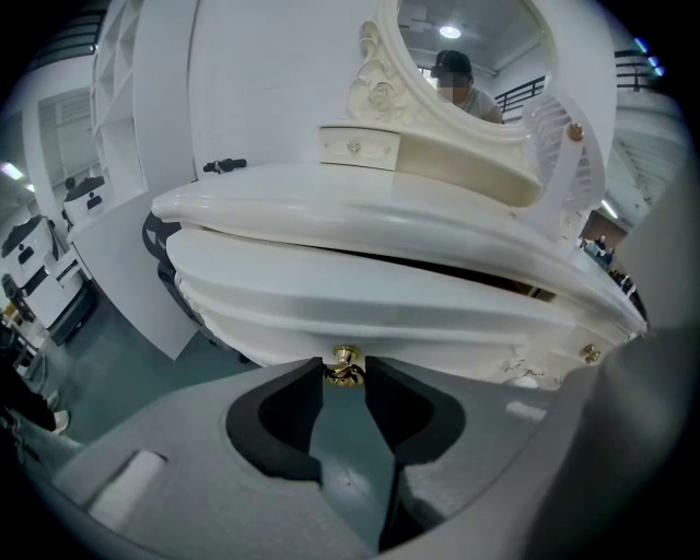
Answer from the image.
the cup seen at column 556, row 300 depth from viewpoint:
no cup in this image
distance the spot at column 315, row 370 to the spot at column 329, row 242:
7.5 cm
the spot at column 373, row 144 or the spot at column 488, row 303 farther away:
the spot at column 373, row 144
